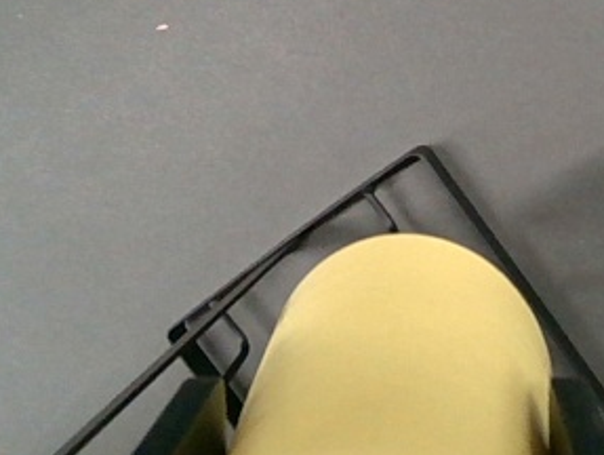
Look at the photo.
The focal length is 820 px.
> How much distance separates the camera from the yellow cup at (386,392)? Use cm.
14.2
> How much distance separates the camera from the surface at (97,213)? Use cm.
35.1
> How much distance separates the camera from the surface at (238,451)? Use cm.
14.9
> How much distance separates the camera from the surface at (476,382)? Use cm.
14.9
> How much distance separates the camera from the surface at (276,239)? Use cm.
32.7
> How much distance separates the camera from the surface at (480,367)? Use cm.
15.3
